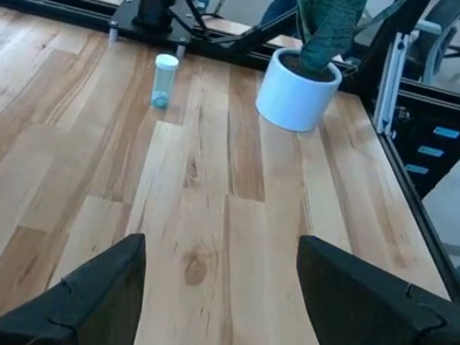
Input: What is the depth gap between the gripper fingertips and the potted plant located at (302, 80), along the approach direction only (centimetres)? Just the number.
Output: 39.1
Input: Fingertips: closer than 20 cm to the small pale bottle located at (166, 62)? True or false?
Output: false
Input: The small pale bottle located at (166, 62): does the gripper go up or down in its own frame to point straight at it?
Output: up
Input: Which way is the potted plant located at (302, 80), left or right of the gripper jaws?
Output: right
